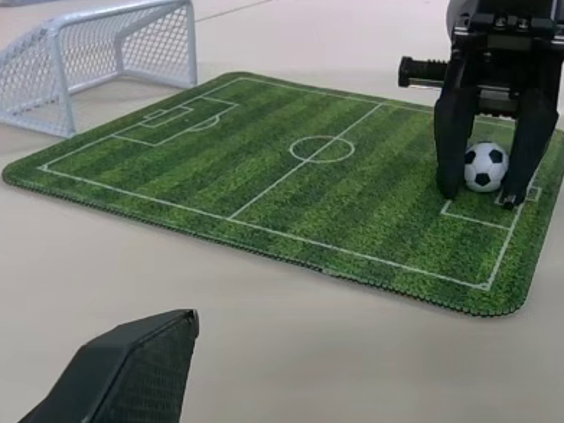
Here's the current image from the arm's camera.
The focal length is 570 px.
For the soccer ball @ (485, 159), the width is 1.8 cm.
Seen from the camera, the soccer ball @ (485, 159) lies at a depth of 24.6 cm.
